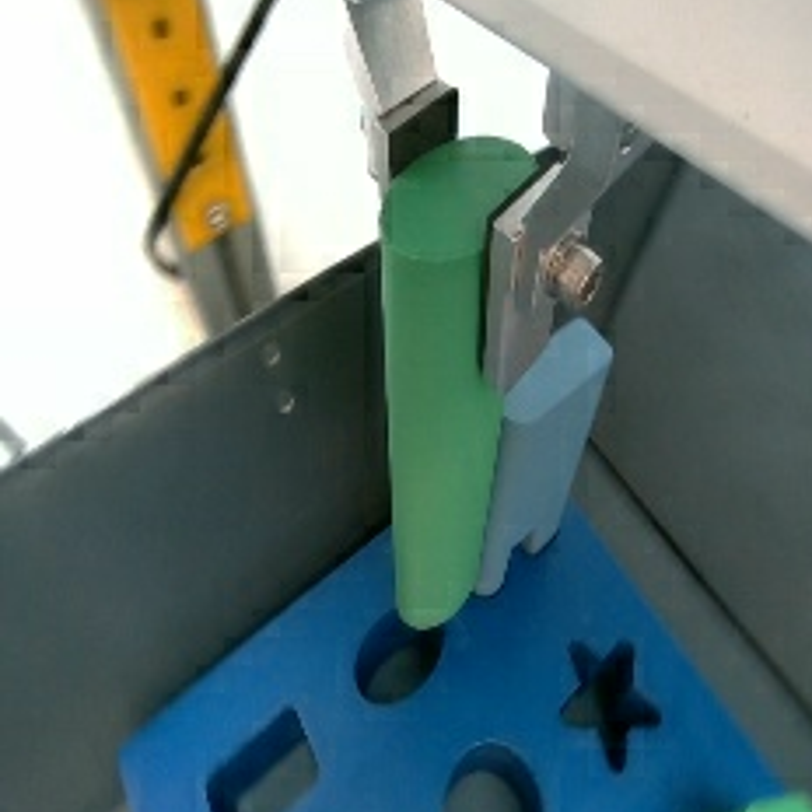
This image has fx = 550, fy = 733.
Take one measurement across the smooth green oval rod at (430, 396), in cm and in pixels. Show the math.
True span ≈ 15.6 cm
Edges: (402, 616), (464, 141)
Span in the image = √((464 - 402)² + (616 - 141)²) = 479 px
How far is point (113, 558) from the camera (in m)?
0.223
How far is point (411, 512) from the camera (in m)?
0.189
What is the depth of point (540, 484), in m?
0.231
